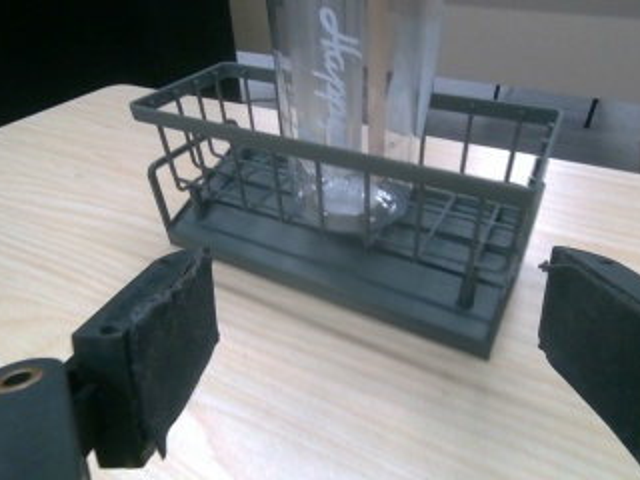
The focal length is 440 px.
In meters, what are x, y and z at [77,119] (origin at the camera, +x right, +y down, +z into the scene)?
(-0.286, -0.143, 0.521)

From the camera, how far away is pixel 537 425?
202 millimetres

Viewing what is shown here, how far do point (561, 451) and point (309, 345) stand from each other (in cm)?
13.3

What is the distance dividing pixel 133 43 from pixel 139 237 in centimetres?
109.5

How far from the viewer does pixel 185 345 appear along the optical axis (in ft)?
0.269

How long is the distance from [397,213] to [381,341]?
0.077m

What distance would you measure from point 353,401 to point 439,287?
7.9 cm

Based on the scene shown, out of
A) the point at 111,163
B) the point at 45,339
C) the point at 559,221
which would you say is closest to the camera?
the point at 45,339

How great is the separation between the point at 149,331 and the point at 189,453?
0.526 feet

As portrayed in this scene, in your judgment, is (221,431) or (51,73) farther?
(51,73)

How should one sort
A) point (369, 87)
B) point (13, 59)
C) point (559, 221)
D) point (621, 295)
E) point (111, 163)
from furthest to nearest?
point (13, 59), point (111, 163), point (559, 221), point (369, 87), point (621, 295)

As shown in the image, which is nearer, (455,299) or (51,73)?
(455,299)

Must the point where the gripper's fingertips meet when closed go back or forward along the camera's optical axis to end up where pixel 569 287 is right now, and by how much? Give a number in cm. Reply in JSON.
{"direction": "back", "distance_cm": 2.6}

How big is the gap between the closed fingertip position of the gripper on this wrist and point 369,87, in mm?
114

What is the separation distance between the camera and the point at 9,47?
964 millimetres

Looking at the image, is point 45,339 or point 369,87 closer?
point 369,87

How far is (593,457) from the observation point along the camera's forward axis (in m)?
0.189

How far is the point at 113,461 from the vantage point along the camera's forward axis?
71 mm

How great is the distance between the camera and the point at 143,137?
47.3 cm

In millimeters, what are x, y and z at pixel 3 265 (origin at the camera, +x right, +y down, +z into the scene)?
(-226, 18, 317)

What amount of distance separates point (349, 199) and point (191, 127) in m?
0.097

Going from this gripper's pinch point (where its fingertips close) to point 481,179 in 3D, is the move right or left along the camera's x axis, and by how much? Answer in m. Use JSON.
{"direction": "right", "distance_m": 0.053}

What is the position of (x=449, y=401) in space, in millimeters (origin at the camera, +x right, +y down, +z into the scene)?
(65, 80, 214)

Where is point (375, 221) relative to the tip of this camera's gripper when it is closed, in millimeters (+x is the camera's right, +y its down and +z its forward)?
(19, -18, 140)

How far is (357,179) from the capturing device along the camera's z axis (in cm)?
23.3

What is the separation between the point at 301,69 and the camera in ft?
0.656

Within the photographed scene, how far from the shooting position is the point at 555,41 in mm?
1284
